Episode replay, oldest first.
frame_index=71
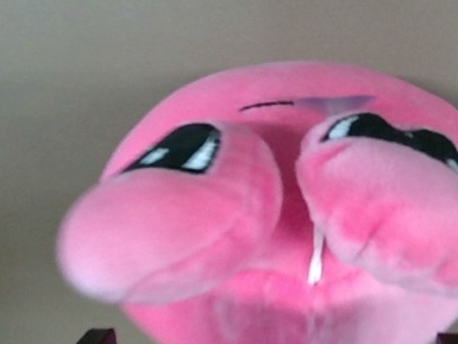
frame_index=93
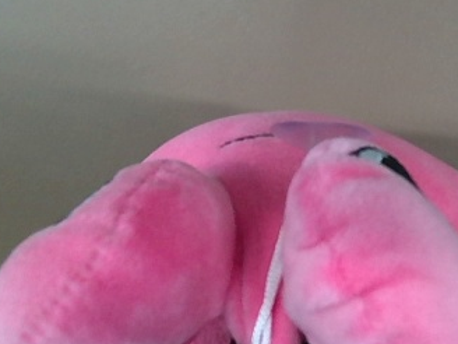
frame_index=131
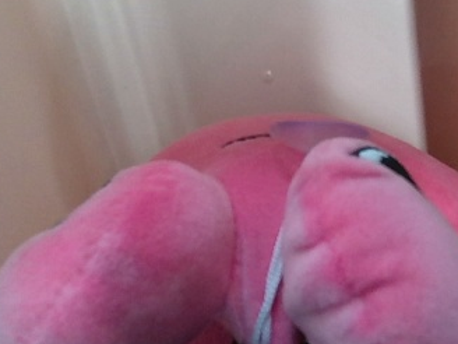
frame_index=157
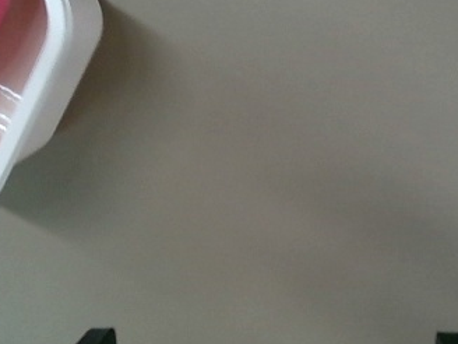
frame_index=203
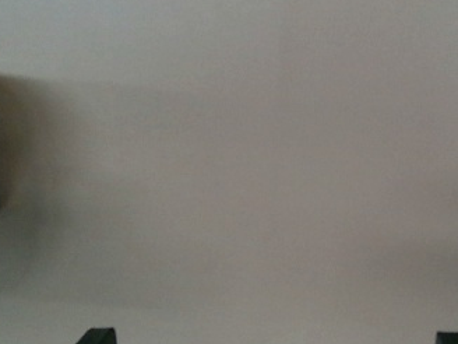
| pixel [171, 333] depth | 26.2 inches |
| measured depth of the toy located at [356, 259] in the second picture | 4.0 inches |
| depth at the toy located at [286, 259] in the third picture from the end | 4.5 inches |
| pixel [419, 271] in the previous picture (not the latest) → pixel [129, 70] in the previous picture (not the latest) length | 14.8 inches |
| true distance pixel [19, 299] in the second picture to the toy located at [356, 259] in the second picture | 2.5 inches |
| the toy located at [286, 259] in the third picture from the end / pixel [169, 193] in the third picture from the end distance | 1.2 inches |
